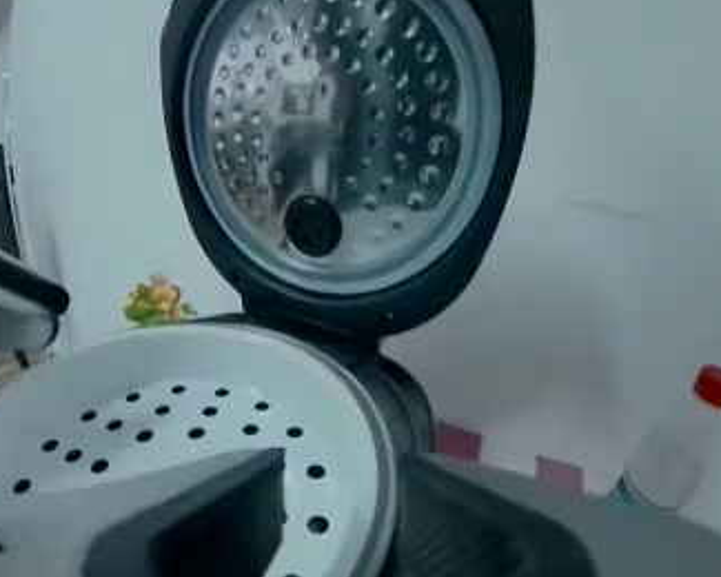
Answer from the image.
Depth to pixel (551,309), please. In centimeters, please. About 33.4 centimeters.
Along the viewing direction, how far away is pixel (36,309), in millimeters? About 145 millimeters.
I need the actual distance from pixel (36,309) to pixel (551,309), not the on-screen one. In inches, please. About 17.1 inches.
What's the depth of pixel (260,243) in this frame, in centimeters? About 25.7 centimeters.
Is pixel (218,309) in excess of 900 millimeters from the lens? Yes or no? No.
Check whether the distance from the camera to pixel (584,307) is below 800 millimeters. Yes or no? Yes.
